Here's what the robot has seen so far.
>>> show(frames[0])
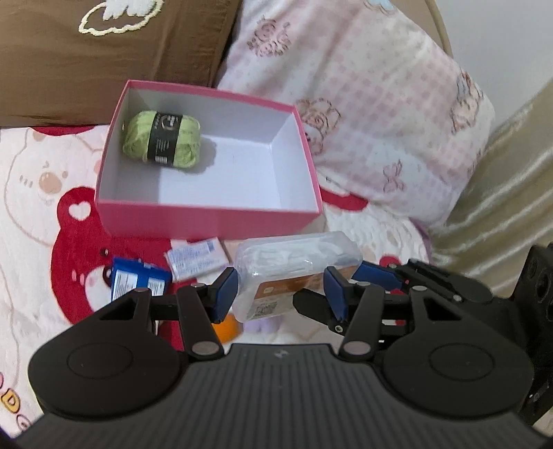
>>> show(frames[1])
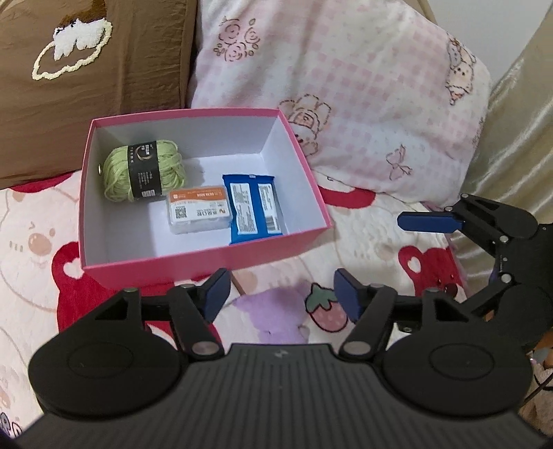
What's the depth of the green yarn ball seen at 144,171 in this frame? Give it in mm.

Around 306 mm.

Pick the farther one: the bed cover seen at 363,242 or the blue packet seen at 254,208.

The bed cover.

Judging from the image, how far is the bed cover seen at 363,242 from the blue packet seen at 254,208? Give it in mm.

Around 205 mm.

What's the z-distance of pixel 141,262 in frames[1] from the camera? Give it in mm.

Around 215 mm.

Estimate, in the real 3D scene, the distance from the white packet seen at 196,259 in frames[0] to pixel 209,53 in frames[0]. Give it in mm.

Around 324 mm.

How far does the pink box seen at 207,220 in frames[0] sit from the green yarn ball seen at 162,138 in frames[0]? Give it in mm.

Around 148 mm.

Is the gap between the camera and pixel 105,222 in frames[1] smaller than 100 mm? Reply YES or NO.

NO.

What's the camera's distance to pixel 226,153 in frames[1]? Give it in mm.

Around 437 mm.

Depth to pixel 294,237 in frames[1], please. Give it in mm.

Around 294 mm.

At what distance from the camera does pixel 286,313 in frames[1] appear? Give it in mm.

Around 310 mm.

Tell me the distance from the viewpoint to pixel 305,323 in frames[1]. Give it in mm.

Around 343 mm.

